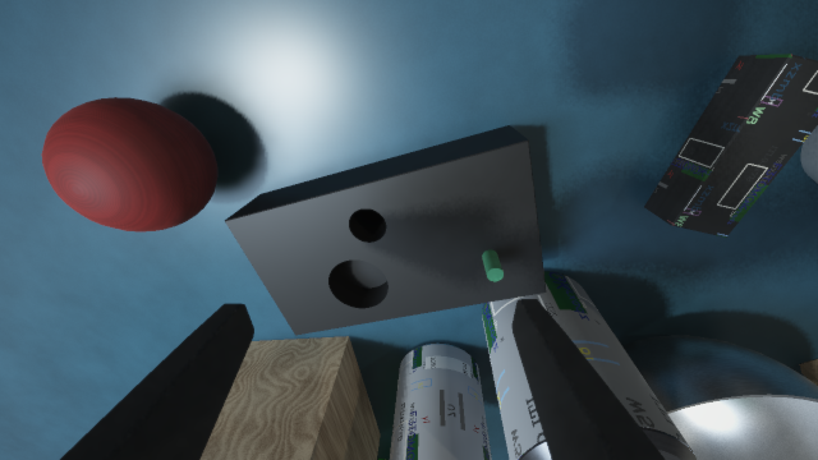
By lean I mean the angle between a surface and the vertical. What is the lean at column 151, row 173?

40 degrees

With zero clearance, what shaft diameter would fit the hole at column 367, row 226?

0.8 inches

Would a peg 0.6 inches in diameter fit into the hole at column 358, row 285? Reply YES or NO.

YES

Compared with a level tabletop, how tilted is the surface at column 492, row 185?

0 degrees

